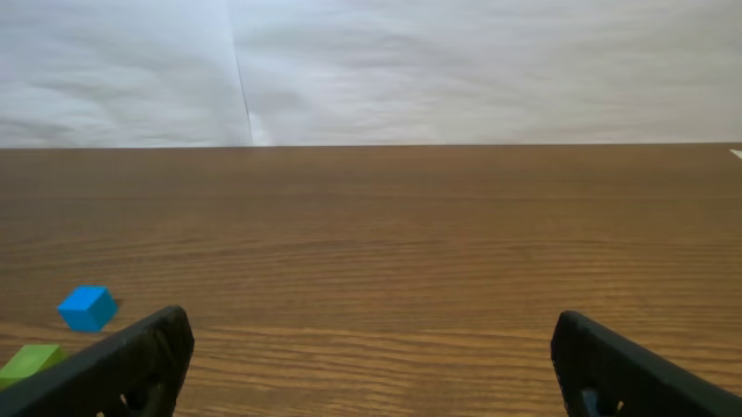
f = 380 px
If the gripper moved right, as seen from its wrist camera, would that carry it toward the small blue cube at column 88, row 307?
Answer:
no
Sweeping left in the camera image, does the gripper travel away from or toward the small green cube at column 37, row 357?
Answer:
toward
